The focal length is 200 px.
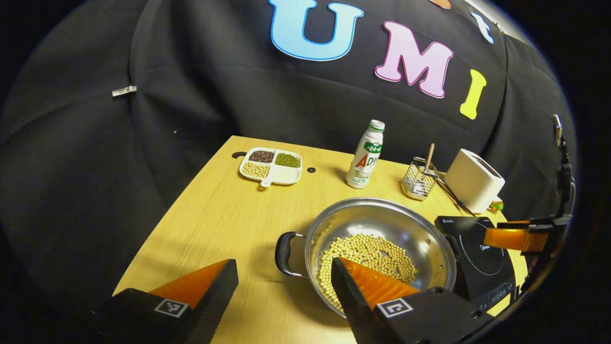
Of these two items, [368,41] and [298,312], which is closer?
[298,312]

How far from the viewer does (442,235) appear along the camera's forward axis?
295 mm

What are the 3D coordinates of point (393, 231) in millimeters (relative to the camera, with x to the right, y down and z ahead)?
(187, 138, 366)

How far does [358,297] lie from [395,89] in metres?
0.79

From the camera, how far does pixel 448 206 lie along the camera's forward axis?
524 millimetres

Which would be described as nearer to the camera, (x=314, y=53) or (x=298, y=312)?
(x=298, y=312)

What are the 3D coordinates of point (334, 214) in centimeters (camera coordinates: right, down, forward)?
(4.9, 8.0, 32.4)

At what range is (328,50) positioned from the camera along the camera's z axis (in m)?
0.56

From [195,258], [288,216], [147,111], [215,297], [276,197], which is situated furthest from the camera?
[147,111]

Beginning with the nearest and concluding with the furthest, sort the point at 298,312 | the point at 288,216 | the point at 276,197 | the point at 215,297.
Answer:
the point at 215,297
the point at 298,312
the point at 288,216
the point at 276,197

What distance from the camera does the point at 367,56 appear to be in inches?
22.80

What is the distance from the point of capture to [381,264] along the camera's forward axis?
1.018 feet

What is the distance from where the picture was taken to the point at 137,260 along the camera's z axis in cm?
19.8

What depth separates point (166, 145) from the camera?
0.62m

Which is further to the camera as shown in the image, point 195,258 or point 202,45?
point 202,45

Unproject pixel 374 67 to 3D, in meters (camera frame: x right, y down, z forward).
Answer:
(0.268, -0.436, 0.602)

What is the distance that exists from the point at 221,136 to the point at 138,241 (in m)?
0.65

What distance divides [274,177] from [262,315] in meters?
0.35

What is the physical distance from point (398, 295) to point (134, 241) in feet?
3.06

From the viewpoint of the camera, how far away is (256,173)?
47.7 centimetres

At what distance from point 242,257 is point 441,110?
95.1 cm

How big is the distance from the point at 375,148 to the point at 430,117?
1.623 feet

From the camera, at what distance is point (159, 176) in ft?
2.15
